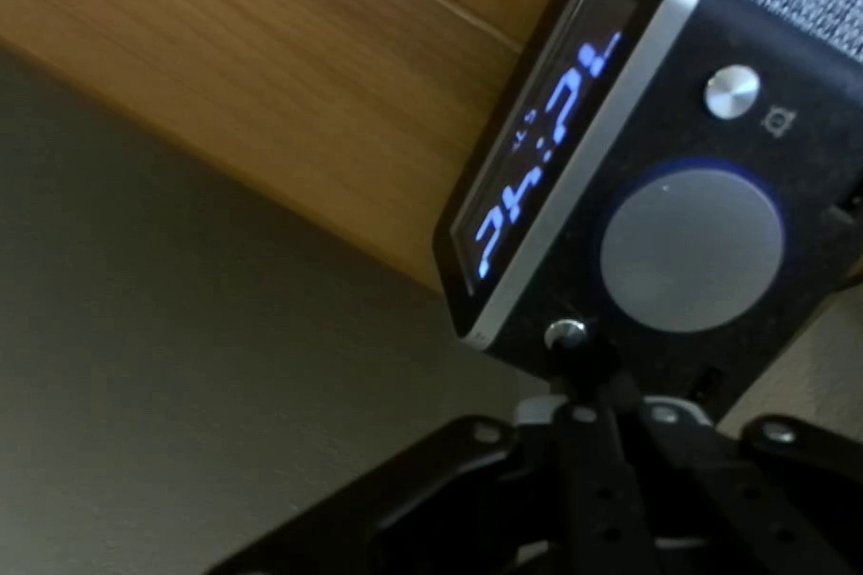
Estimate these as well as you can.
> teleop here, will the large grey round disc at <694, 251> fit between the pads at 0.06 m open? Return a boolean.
True
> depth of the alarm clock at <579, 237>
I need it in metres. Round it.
0.16 m.
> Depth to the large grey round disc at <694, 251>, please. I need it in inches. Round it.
6 in.
